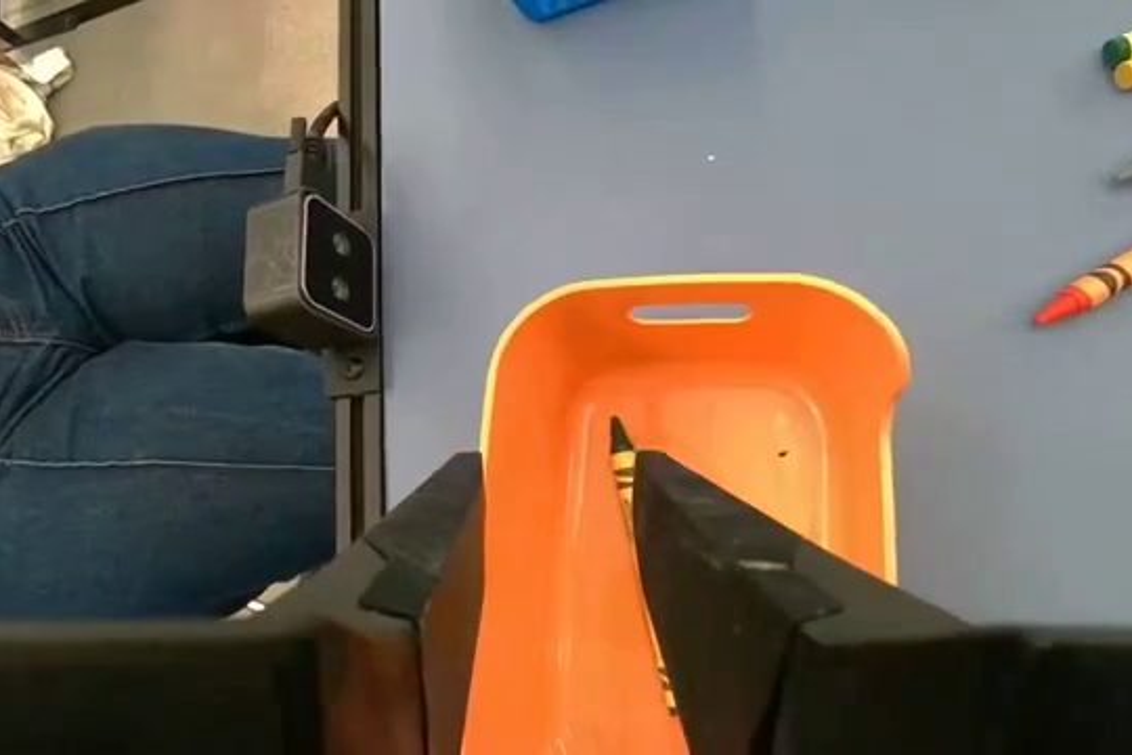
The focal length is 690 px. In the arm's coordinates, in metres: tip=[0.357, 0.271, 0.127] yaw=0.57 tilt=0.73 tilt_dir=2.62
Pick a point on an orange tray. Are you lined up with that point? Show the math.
Orange tray: at (753, 391)
Going straight down, the gripper lands at: (681, 532)
Gap right in the picture: about 0.026 m
Gap up in the picture: about 0.044 m
Picture right, in the arm's axes = (cos(yaw), sin(yaw)) = (cos(0.57), sin(0.57)) = (0.842, 0.540)
Picture up, in the arm's axes = (-sin(yaw), cos(yaw)) = (-0.540, 0.842)
Move = gap right * picture right + gap up * picture up = 0.026 * (0.842, 0.540) + 0.044 * (-0.540, 0.842) = (-0.002, 0.051) m
Target = tip + move = (0.357, 0.271) + (-0.002, 0.051) = (0.355, 0.322) m
Length of the move = sqrt((-0.002)^2 + 0.051^2) = 0.051 m
Lined up (within 0.02 m)? 0.051 >= 0.02, so no
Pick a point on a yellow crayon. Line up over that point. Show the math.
Yellow crayon: at (1130, 80)
Going straight down, the gripper lands at: (681, 532)
Gap right in the picture: about 0.141 m
Gap up in the picture: about 0.131 m
Picture right, in the arm's axes = (cos(yaw), sin(yaw)) = (cos(0.57), sin(0.57)) = (0.842, 0.540)
Picture up, in the arm's axes = (-sin(yaw), cos(yaw)) = (-0.540, 0.842)
Move = gap right * picture right + gap up * picture up = 0.141 * (0.842, 0.540) + 0.131 * (-0.540, 0.842) = (0.048, 0.186) m
Target = tip + move = (0.357, 0.271) + (0.048, 0.186) = (0.405, 0.457) m
Length of the move = sqrt(0.048^2 + 0.186^2) = 0.192 m
Lined up already (within 0.02 m)? 0.192 >= 0.02, so no
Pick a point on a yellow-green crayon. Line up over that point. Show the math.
Yellow-green crayon: at (617, 451)
Going straight down, the gripper lands at: (681, 532)
Gap right in the picture: about -0.018 m
Gap up in the picture: about 0.026 m
Picture right, in the arm's axes = (cos(yaw), sin(yaw)) = (cos(0.57), sin(0.57)) = (0.842, 0.540)
Picture up, in the arm's axes = (-sin(yaw), cos(yaw)) = (-0.540, 0.842)
Move = gap right * picture right + gap up * picture up = -0.018 * (0.842, 0.540) + 0.026 * (-0.540, 0.842) = (-0.029, 0.012) m
Target = tip + move = (0.357, 0.271) + (-0.029, 0.012) = (0.328, 0.283) m
Length of the move = sqrt((-0.029)^2 + 0.012^2) = 0.031 m
Lined up already (within 0.02 m)? 0.031 >= 0.02, so no
